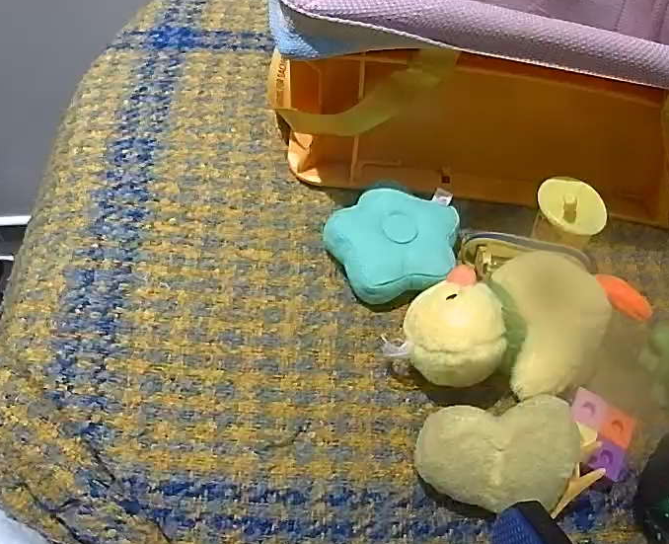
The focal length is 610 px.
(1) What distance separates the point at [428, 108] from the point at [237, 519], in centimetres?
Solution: 22.9
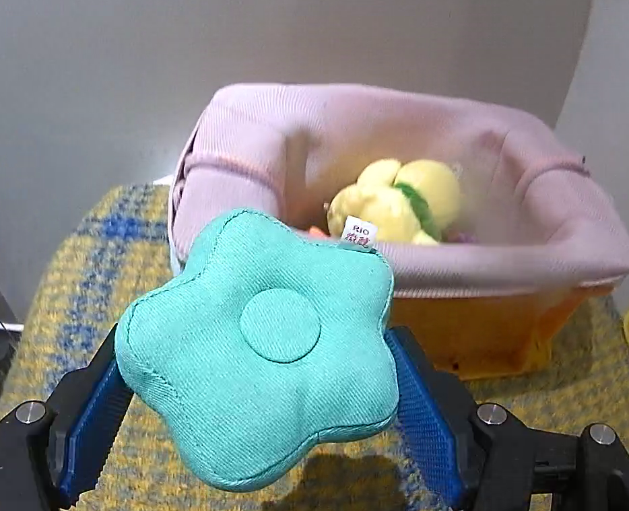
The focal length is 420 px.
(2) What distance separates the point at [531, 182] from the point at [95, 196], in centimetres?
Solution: 50.8
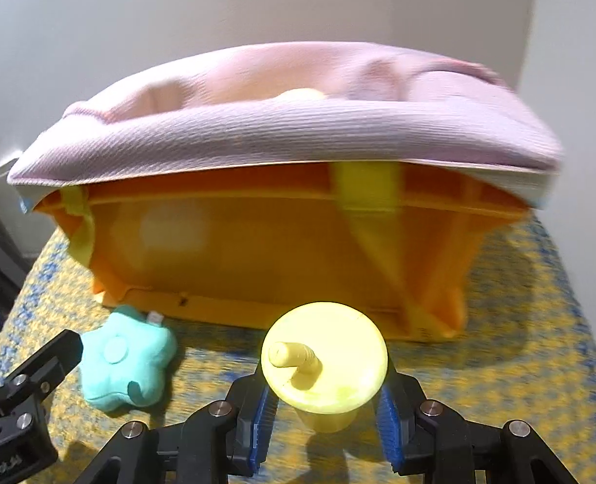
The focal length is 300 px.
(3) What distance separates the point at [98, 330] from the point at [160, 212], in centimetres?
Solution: 10.1
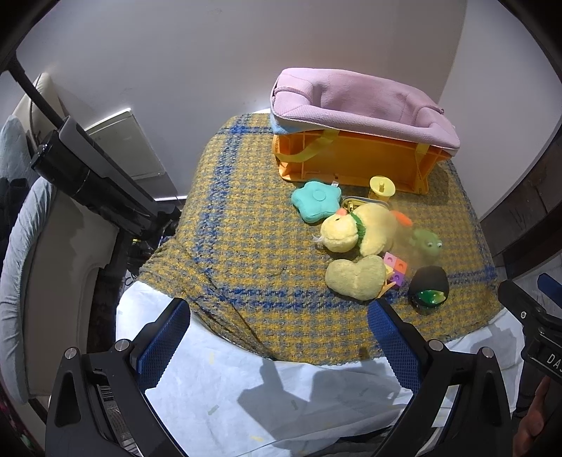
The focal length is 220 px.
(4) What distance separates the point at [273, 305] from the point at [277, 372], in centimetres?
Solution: 8.8
